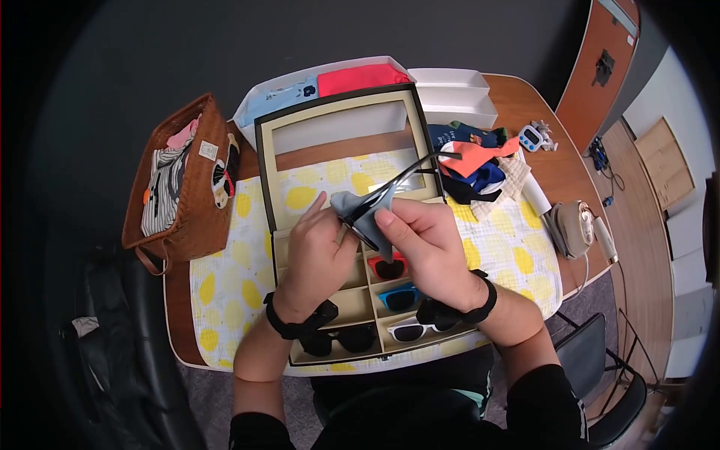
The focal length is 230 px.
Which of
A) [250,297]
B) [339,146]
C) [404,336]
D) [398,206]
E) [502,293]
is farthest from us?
[339,146]

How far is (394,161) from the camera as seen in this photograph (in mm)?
490

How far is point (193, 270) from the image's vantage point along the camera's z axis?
0.447m

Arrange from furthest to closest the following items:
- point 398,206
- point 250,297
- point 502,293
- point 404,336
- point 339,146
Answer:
1. point 339,146
2. point 250,297
3. point 404,336
4. point 502,293
5. point 398,206

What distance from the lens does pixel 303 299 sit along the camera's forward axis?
0.802ft

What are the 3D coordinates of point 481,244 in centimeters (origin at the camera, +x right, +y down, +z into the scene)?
(22.4, 2.9, 42.7)

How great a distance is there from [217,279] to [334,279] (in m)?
0.372

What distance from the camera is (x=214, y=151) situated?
15.52 inches

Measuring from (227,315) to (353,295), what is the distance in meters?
0.290

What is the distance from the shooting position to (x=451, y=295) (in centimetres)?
20.3

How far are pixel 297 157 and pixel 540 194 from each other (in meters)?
0.585

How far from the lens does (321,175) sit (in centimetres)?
49.1

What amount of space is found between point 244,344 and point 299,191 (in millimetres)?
331

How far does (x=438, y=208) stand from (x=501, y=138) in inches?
17.05

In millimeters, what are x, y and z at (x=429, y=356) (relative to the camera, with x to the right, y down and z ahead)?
(109, 233, 372)

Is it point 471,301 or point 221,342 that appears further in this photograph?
point 221,342

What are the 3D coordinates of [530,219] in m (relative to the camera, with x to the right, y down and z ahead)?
(0.363, -0.024, 0.433)

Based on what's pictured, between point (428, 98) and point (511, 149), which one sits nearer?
point (511, 149)

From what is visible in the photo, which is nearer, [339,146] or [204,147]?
[204,147]

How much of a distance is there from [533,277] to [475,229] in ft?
0.572

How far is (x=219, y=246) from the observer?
17.78 inches

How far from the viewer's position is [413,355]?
1.226ft

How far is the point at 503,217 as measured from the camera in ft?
1.446
